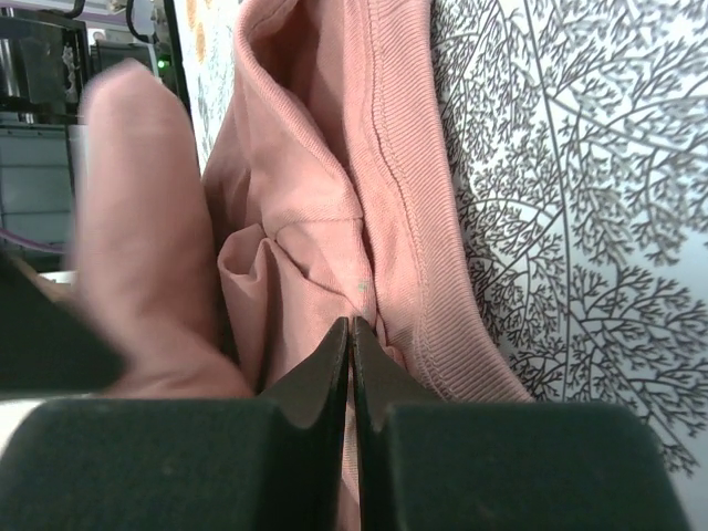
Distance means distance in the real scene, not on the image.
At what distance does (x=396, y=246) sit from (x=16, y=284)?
105 mm

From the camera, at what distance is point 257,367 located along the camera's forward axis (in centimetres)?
17.3

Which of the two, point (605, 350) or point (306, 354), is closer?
point (605, 350)

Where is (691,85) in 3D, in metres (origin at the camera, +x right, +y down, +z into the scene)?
(0.050, -0.027, 0.064)

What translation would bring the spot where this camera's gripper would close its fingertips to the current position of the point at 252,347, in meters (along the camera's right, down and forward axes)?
(-0.038, 0.011, 0.020)

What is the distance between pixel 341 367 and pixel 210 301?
92 millimetres

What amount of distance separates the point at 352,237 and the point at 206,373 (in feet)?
0.22

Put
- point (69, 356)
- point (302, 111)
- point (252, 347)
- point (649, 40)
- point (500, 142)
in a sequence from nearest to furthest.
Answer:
point (649, 40)
point (500, 142)
point (69, 356)
point (302, 111)
point (252, 347)

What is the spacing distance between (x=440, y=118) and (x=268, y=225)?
0.08m

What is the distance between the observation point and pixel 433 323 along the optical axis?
111 millimetres

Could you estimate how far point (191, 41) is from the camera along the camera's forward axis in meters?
0.33

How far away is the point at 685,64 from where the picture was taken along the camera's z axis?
64 millimetres

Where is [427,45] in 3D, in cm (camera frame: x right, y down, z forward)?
(1.8, -5.6, 10.7)

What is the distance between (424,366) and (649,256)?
0.194ft

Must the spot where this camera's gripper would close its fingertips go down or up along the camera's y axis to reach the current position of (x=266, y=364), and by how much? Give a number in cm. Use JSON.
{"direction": "down", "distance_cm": 1.9}

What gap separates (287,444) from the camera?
0.04 meters

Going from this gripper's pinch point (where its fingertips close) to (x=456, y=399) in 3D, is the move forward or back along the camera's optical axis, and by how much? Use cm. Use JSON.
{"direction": "back", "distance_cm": 4.4}

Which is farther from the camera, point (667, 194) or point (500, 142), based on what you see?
point (500, 142)

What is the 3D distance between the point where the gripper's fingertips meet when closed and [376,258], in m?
0.03

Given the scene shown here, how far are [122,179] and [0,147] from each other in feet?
9.31

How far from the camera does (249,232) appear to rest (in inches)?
7.00

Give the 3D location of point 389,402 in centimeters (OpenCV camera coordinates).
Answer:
(0.6, 2.4, 7.9)

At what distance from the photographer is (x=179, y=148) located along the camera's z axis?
16.7 centimetres

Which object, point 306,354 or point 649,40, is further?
point 306,354

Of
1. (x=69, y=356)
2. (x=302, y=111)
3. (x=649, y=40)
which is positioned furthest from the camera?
(x=302, y=111)

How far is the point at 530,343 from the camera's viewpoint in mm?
94

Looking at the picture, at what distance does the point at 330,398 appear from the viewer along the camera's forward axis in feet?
0.26
